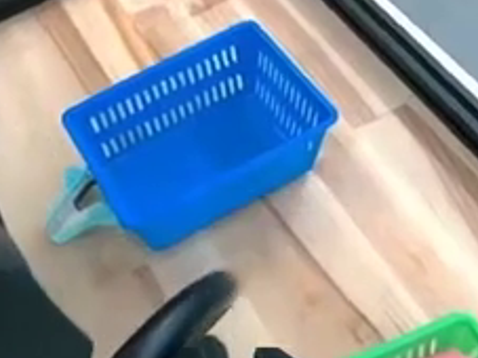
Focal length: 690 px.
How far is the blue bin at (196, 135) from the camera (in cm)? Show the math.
Real span ≈ 11.9 cm
Opposite edges: (168, 58), (245, 203)
Span in pixels = √((245 - 168)² + (203 - 58)²) = 164 px
Depth = focal length × real span / span in pixels = 690 × 11.9 / 164 = 50.1 cm
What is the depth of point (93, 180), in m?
0.494
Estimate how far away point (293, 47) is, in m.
0.546
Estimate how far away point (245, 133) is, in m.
0.510
